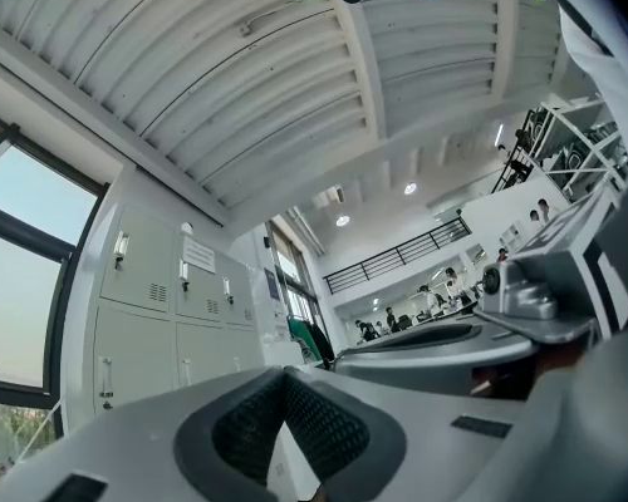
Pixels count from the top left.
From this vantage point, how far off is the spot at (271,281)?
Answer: Approximately 266 centimetres
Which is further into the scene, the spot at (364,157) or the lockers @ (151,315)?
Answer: The spot at (364,157)
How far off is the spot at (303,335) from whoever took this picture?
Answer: Approximately 248 centimetres
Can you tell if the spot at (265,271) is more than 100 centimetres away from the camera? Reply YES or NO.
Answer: YES
